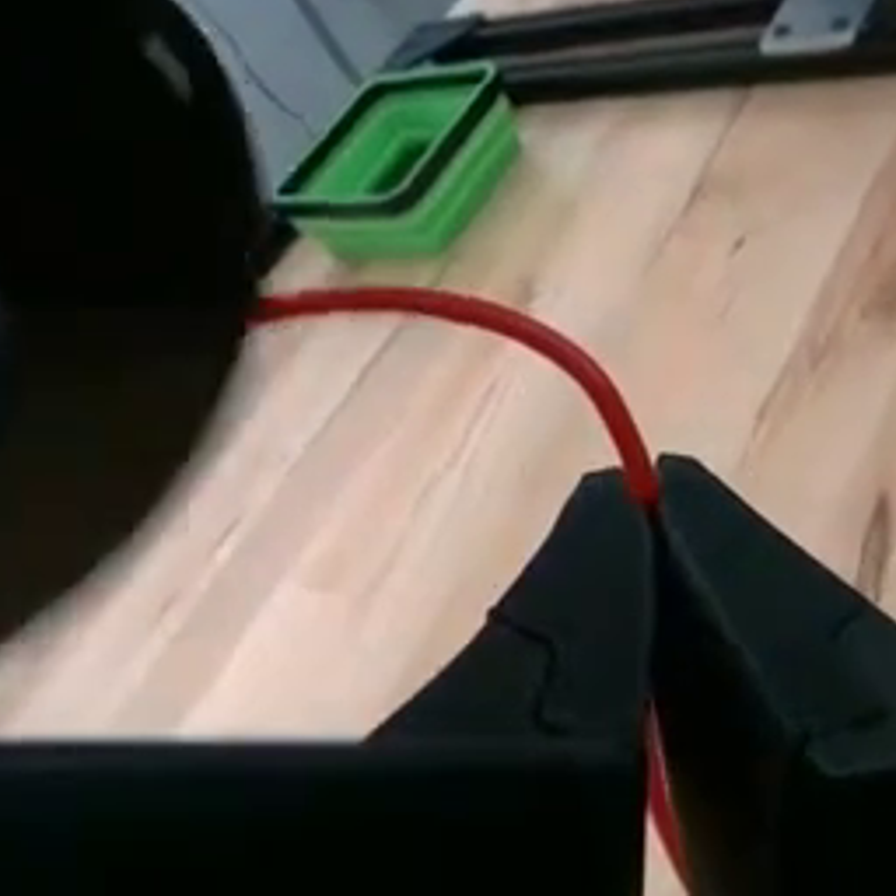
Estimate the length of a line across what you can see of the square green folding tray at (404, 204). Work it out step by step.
Actual size ≈ 13.8 cm
Opposite edges: (333, 254), (488, 68)
Size in the image = √((488 − 333)² + (254 − 68)²) = 242 px
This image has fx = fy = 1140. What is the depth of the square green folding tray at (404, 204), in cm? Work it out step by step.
Depth = focal length × actual size / size in the image = 1140 × 13.8 / 242 = 65.0 cm
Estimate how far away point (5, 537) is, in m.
0.081
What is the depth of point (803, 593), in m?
0.079
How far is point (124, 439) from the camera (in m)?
0.085
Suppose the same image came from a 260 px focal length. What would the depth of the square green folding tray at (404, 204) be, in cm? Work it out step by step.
Depth = focal length × actual size / size in the image = 260 × 13.8 / 242 = 14.8 cm
